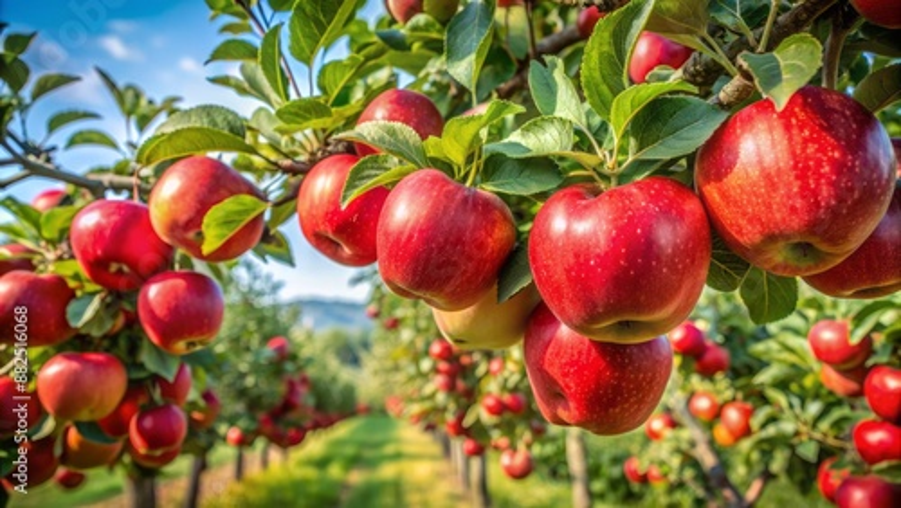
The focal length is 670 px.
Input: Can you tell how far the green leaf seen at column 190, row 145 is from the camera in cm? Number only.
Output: 40.3
